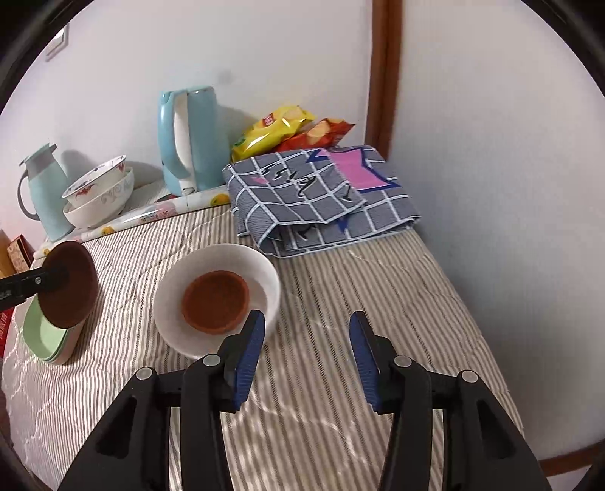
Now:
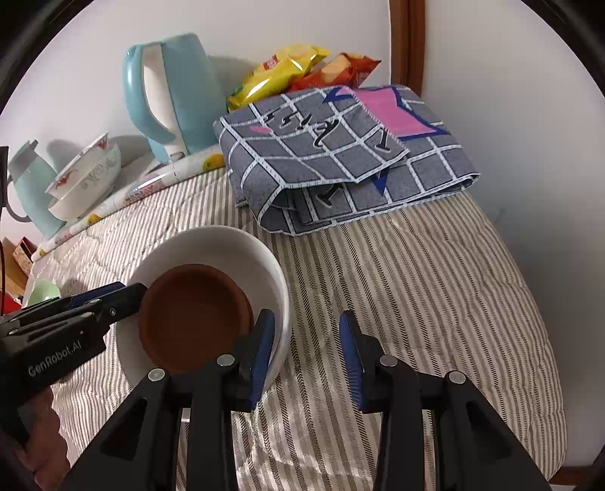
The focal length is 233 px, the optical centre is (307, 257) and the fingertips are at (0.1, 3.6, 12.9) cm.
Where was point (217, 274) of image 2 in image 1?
[238, 278]
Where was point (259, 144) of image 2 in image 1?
[259, 191]
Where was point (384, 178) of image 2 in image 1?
[346, 220]
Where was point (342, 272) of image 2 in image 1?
[312, 284]
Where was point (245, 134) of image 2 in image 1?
[249, 183]
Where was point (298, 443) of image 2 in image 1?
[281, 396]
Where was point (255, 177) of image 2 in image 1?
[257, 215]
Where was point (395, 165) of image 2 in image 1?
[354, 211]
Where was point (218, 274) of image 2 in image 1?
[238, 278]
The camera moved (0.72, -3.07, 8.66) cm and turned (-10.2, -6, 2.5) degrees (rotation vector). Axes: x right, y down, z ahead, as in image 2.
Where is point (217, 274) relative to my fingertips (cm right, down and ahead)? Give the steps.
In image 1: (238, 278)
Lens distortion: small
Without the rotation = (238, 278) rotated by (10.2, 6, -2.5) degrees = (264, 239)
Shift in x = 264 - 217 = 47 px
Pixels from centre = 264 - 307 = -43 px
Depth = (focal length * move right - pixels from centre * move ahead) / shift = (233 * 0.72 - (-43) * 8.66) / 47 = (167.76 - (-372.38)) / 47 = 540.14 / 47 = 11.5 cm
Right of the camera: about -4.7 cm
Down from the camera: about 0.9 cm
Offset = (right, down, depth) - fingertips = (-4.7, 0.9, 11.5) - (0.1, 3.6, 12.9) = (-4.8, -2.7, -1.4) cm
Would the fingertips close on that exact spot? no
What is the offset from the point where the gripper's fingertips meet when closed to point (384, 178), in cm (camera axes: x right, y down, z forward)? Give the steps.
In image 1: (346, 220)
Lens distortion: too large to triangulate
Depth by eye: about 22.1 cm
Right of the camera: about 8.0 cm
Down from the camera: about -8.1 cm
Offset = (right, down, depth) - fingertips = (8.0, -8.1, 22.1) - (0.1, 3.6, 12.9) = (7.9, -11.7, 9.2) cm
Would the fingertips close on that exact spot? no
